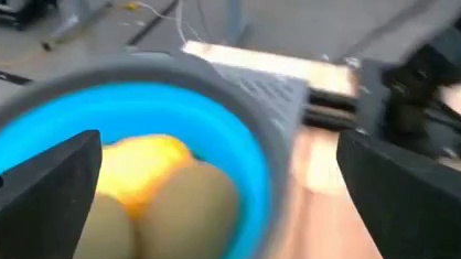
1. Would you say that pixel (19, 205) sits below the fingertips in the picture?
yep
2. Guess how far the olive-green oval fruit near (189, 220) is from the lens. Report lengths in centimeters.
17.4
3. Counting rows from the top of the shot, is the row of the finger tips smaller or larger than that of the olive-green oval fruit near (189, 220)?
smaller
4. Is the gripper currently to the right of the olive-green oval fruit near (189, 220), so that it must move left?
yep
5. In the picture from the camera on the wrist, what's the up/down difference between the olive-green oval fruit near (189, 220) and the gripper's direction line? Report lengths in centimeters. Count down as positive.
+6.5
